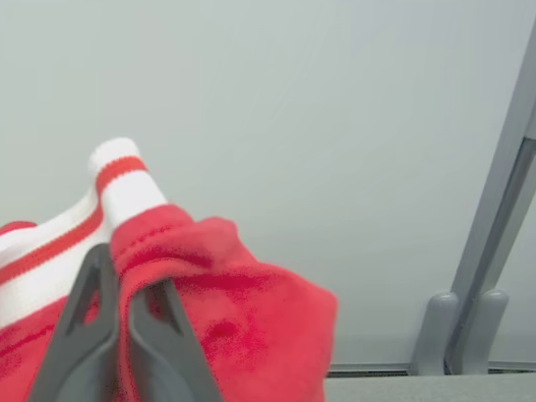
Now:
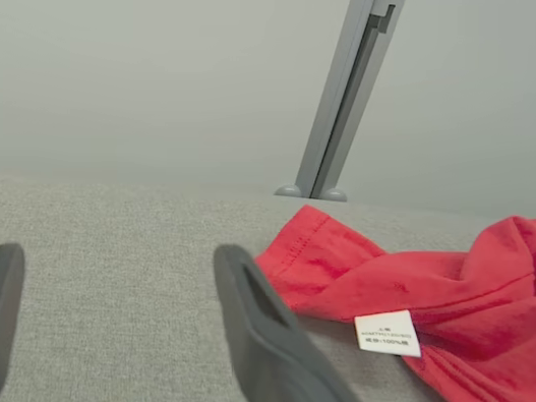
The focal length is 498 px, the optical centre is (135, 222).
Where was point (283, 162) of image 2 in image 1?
[439, 268]
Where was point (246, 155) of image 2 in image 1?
[394, 273]
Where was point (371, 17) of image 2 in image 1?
[526, 140]
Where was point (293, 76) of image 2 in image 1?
[440, 203]
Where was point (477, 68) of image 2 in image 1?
out of view
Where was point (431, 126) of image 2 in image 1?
out of view
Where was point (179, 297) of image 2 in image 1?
out of view
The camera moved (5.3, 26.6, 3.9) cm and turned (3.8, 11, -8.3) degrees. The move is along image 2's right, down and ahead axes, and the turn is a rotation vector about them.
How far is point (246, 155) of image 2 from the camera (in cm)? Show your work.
Match in image 1: (394, 273)
Lens distortion: small
With the camera's turn undone = (394, 273) rotated by (-3.8, -11, 8.3) degrees = (273, 330)
Disparity in y = 330 − 155 = 175 px
Pixels from centre = 330 − 222 = 108 px
Depth = (focal length × move down − pixels from centre × move ahead) ÷ disparity = (498 × 26.6 − 108 × 3.9) ÷ 175 = (13246.8 − 421.2) ÷ 175 = 12825.6 ÷ 175 = 73.3 cm
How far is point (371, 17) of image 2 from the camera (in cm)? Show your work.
Match in image 1: (526, 140)
Lens distortion: too large to triangulate
Estimated depth ≈ 63.8 cm
